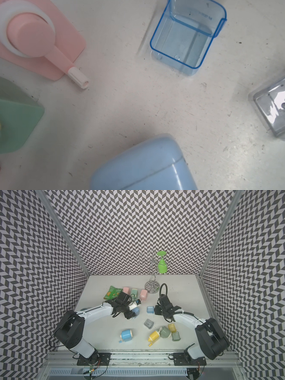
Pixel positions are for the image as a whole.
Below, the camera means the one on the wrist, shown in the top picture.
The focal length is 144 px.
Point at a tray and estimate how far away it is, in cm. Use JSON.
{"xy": [184, 37], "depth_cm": 15.8}
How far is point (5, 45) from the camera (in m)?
0.10
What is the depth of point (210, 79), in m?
0.15
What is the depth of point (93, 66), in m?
0.16
